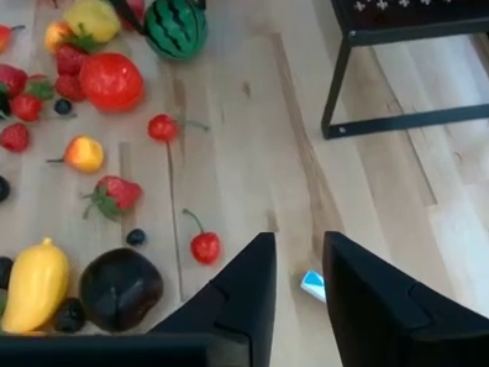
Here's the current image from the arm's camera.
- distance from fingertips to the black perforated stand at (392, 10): 22.0 cm
